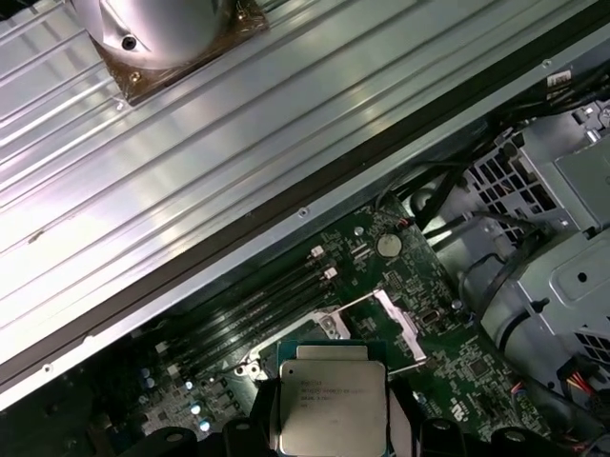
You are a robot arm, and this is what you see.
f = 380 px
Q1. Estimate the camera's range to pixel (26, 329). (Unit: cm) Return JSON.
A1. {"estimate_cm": 35.7}

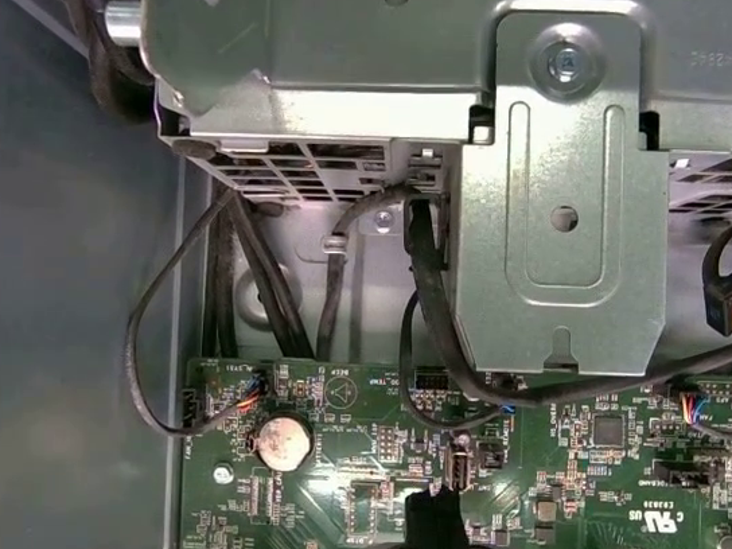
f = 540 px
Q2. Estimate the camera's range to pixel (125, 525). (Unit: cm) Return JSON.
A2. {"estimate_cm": 17.1}

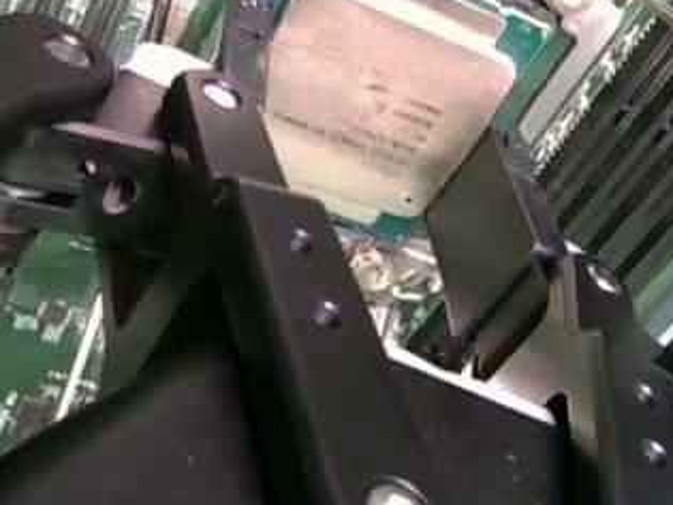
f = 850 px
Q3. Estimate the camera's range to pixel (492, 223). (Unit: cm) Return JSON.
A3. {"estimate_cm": 14.0}

